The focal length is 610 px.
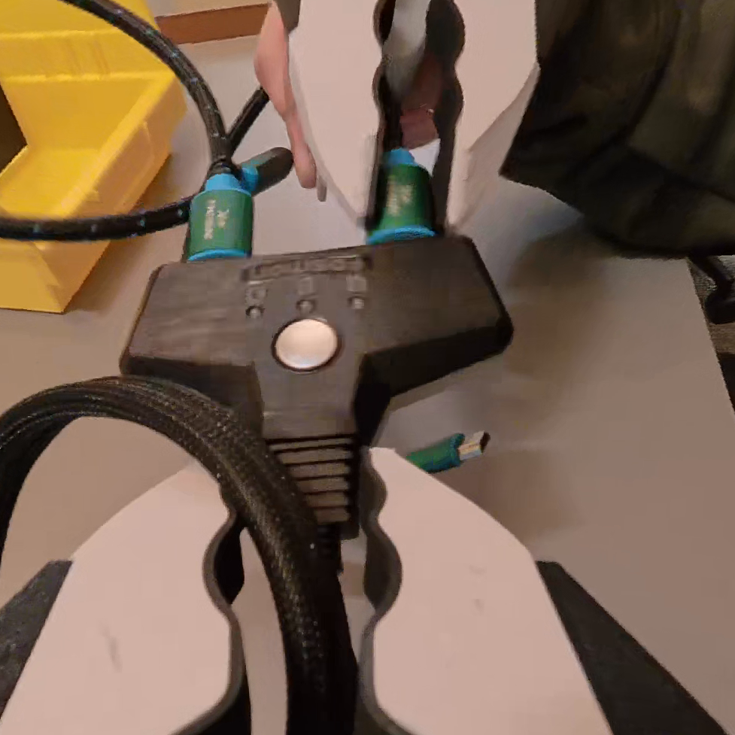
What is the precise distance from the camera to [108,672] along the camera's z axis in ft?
0.215

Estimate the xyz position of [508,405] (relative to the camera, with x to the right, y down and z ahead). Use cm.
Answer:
(6.6, 2.3, 30.6)

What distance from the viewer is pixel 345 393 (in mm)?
136

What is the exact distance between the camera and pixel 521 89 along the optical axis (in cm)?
19.7

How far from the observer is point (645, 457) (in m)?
0.280

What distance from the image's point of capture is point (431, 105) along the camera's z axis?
263mm

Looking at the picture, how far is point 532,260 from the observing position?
380mm

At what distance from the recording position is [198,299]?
0.509ft

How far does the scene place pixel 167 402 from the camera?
0.366 ft

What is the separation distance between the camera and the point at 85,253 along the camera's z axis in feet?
1.264
